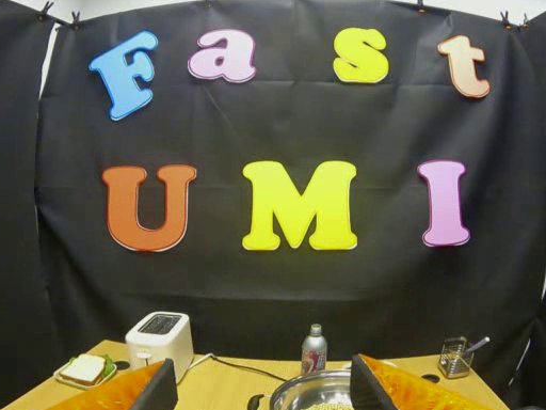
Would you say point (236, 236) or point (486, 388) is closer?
point (486, 388)

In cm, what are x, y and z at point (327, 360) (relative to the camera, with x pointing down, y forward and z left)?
(55.3, 96.2, -17.4)

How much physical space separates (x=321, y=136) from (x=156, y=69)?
61.0 centimetres

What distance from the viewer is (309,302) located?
0.97m

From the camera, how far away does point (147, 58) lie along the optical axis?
102.1 centimetres

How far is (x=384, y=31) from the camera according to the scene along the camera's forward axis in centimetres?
98.2

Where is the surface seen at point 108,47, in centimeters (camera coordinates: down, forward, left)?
(-66.3, 102.6, 60.1)

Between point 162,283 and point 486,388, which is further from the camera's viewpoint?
point 162,283

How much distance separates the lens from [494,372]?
903mm

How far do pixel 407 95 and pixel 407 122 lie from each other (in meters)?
0.10

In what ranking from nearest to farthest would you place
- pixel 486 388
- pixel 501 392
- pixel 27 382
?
pixel 486 388
pixel 27 382
pixel 501 392

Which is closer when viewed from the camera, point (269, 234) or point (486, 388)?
point (486, 388)

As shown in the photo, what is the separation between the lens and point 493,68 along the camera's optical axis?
3.109ft

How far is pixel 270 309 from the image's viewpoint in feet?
3.20

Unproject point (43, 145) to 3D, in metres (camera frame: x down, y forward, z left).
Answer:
(-0.238, 0.955, 0.779)

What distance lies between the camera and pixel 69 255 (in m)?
0.95

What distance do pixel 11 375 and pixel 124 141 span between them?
0.94 metres

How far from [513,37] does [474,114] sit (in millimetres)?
514

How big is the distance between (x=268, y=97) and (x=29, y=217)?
867mm

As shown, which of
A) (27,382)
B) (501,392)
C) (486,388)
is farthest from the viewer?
(501,392)

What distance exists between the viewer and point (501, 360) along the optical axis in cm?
90.1

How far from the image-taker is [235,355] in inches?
38.38

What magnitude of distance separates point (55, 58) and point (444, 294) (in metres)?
1.66
